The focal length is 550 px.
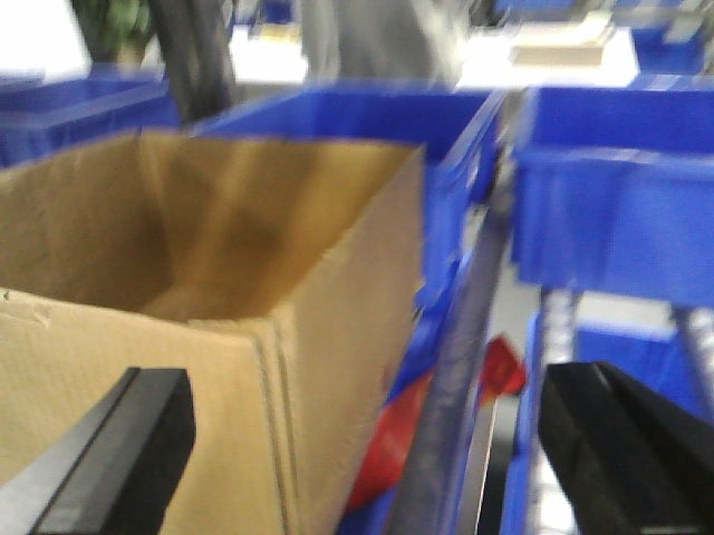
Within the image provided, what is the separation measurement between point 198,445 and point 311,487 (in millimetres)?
80

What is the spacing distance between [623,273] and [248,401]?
0.525 metres

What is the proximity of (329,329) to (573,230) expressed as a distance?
1.339 ft

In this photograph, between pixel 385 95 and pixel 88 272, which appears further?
pixel 385 95

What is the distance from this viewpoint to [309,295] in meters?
0.280

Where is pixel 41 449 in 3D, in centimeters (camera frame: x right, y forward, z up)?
(-17.0, 30.2, -10.9)

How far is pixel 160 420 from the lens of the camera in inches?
3.80

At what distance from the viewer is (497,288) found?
679 millimetres

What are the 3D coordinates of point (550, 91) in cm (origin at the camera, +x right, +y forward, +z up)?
(30.9, 87.9, 25.0)

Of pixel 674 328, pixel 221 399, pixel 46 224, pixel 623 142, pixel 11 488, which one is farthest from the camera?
pixel 623 142

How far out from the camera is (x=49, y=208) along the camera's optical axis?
491 millimetres

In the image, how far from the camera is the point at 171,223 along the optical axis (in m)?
0.627

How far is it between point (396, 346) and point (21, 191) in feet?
1.145

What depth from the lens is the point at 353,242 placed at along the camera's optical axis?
1.124 feet

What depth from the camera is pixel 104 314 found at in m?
0.246

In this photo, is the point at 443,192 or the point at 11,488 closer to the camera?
the point at 11,488

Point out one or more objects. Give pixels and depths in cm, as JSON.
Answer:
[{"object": "carton", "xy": [211, 278], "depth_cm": 64.7}]

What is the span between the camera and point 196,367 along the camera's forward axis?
0.243 meters
